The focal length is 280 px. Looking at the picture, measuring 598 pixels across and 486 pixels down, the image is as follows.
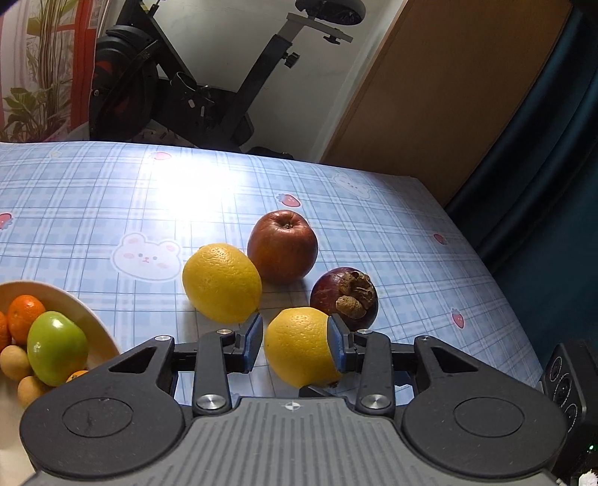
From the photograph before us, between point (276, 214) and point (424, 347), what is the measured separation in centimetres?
15.8

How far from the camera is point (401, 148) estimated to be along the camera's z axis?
48.9 cm

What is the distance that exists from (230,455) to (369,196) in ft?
1.278

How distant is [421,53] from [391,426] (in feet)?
1.702

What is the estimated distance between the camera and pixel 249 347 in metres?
0.098

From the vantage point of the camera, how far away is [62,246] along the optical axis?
0.172 meters

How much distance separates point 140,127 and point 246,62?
442 mm

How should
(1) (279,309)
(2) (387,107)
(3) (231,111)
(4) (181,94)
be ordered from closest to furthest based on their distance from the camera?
1. (1) (279,309)
2. (2) (387,107)
3. (4) (181,94)
4. (3) (231,111)

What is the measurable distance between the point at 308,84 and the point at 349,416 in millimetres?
1018

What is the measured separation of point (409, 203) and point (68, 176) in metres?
0.478

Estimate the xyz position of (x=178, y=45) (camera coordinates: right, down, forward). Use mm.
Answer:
(-443, -769, 759)

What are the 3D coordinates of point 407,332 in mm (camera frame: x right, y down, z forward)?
(105, 77, 249)

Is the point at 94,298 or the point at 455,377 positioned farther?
the point at 94,298

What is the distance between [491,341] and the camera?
286mm

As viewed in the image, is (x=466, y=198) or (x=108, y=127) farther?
(x=108, y=127)

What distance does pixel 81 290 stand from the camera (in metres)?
0.160

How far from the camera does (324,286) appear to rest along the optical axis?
20.7 centimetres

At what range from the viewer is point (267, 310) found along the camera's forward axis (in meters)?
0.215

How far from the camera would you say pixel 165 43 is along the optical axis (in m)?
0.586

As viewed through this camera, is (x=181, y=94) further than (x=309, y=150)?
No

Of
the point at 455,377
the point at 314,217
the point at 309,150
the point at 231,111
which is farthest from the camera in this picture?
the point at 309,150

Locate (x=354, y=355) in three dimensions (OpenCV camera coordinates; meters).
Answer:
(0.020, 0.036, 0.094)

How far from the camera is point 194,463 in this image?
4.0cm
